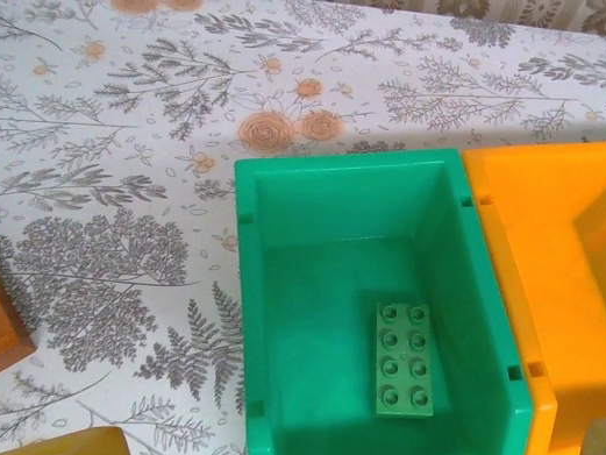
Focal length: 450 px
Question: If the orange bin @ <601, 253> were slid sideways to the nearer side edge of the photo, which edge would it reach, left or right?
Options: left | right
Answer: right

Question: Which side of centre would the orange bin @ <601, 253> appear on in a copy of this photo wrongly mirrored left-to-right once, right or left?
Options: left | right
Answer: left

